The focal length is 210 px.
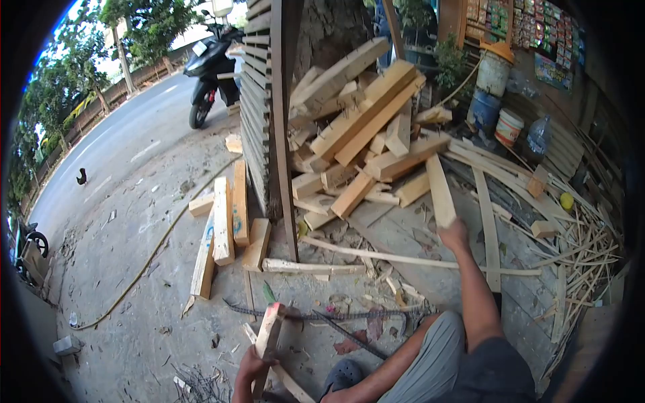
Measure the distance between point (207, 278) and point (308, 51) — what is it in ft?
3.315

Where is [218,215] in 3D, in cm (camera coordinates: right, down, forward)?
(-47.2, 6.0, 85.5)

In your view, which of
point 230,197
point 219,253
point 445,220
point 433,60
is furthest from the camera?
point 433,60

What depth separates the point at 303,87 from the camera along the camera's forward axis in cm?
67.6

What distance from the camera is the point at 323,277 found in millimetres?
794

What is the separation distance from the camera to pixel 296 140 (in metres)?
0.735

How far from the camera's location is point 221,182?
3.264 ft

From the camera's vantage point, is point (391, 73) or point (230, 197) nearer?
point (391, 73)

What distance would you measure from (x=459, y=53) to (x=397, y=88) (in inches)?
58.47

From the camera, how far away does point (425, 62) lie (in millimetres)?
1530

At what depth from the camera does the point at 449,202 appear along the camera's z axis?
61.4 centimetres

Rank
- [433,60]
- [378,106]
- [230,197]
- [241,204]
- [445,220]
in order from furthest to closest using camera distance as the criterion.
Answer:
1. [433,60]
2. [230,197]
3. [241,204]
4. [378,106]
5. [445,220]

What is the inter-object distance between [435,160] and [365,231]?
44.2 centimetres

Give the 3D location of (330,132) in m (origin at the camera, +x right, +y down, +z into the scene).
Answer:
(0.028, -0.249, 0.701)

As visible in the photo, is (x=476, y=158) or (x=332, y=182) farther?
(x=476, y=158)

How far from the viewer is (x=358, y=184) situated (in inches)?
31.83

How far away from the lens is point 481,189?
86.3cm

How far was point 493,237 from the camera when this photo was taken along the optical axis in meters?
0.683

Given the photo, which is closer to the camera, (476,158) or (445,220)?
(445,220)

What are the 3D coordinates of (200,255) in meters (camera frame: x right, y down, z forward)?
(-0.539, 0.235, 0.782)

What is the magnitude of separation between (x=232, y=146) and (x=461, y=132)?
177.9 cm

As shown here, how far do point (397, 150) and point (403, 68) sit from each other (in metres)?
0.323

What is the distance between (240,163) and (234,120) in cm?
115.4
